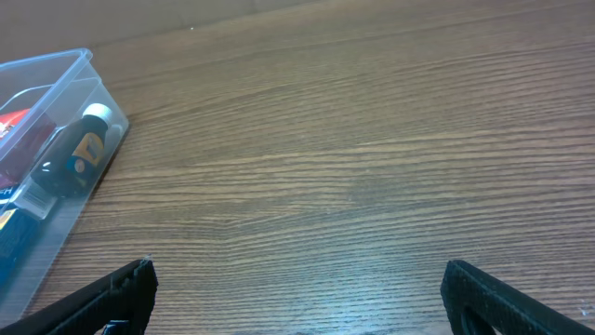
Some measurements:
| the bottle at x=80, y=149 side-to-side offset | 9.0 inches to the left. |
| the bottle at x=80, y=149 z distance from camera | 12.5 inches. |
